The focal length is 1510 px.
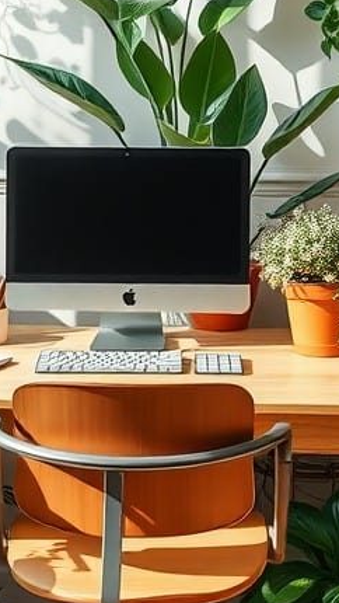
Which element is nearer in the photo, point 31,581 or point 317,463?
point 31,581

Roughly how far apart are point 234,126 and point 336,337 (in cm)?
55

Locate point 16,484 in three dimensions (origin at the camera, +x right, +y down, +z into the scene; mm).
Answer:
(-280, 332, 2774)

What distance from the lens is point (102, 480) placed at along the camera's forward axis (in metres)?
2.70

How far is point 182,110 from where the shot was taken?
3.54 meters

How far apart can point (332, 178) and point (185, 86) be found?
401mm

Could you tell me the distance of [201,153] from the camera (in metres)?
3.21

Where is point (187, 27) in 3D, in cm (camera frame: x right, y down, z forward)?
(4, -65, 353)

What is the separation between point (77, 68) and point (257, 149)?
478mm

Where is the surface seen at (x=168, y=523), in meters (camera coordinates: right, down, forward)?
(0.00, 0.39, 2.69)

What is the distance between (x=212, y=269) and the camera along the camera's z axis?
3.26 metres

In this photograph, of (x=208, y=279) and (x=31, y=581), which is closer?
(x=31, y=581)

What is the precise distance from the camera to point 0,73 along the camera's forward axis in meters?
3.65

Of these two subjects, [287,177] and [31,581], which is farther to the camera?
[287,177]

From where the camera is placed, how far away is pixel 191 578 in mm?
2680

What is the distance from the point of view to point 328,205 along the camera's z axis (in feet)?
12.0

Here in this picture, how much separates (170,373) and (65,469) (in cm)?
43

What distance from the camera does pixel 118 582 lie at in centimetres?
258

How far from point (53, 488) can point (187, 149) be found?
848mm

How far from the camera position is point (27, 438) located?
2.68 metres

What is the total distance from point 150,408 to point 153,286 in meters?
0.69
